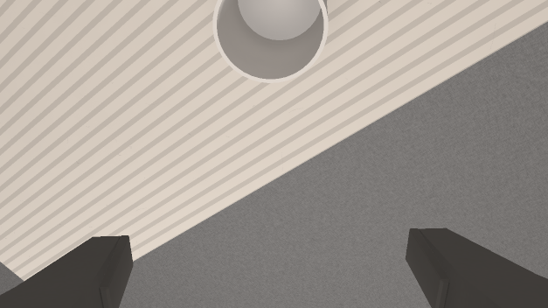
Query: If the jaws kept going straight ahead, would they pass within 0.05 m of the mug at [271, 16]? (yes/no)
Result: yes
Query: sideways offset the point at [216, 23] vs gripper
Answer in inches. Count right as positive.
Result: -1.0
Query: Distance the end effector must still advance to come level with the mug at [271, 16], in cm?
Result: 35.0
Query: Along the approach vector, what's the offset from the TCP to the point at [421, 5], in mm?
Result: 334
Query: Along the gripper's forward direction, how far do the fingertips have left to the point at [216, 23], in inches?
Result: 9.9
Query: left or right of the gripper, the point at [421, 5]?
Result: right
